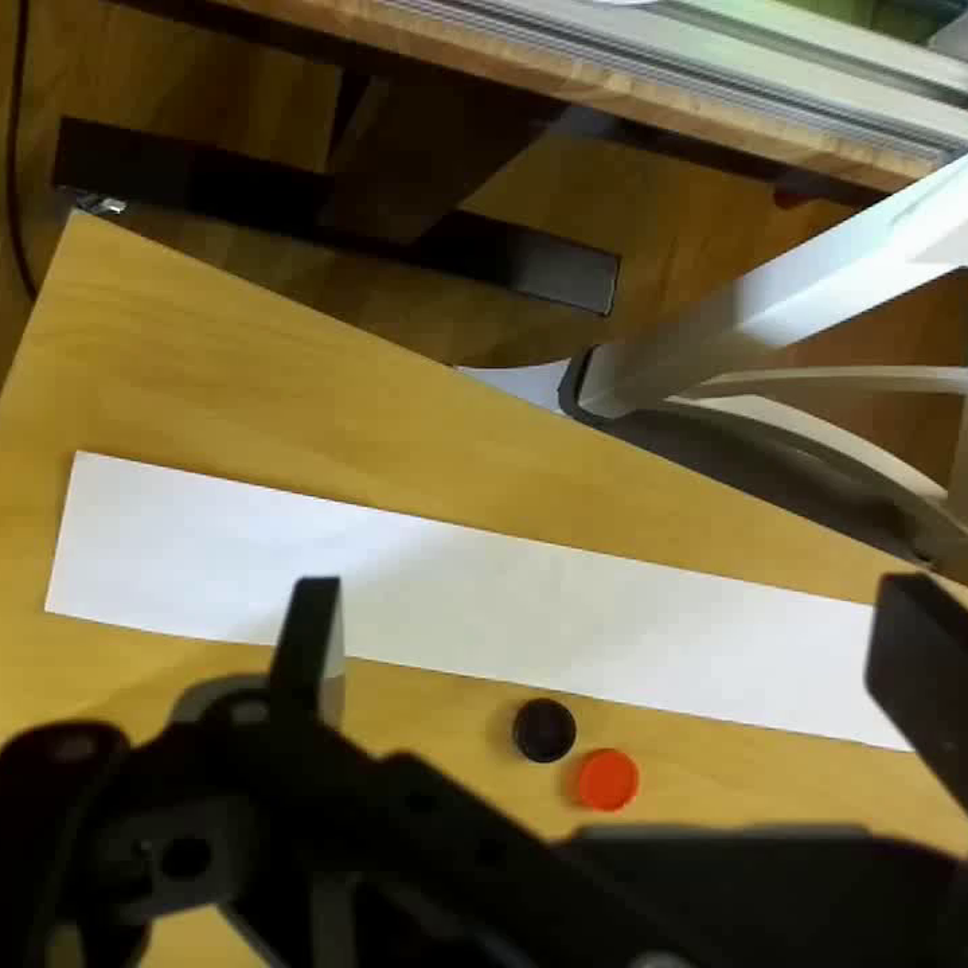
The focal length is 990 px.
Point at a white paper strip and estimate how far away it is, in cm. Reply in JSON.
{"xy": [184, 546], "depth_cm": 45.4}
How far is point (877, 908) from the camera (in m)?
0.087
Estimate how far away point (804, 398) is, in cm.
98.9
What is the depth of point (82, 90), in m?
1.341
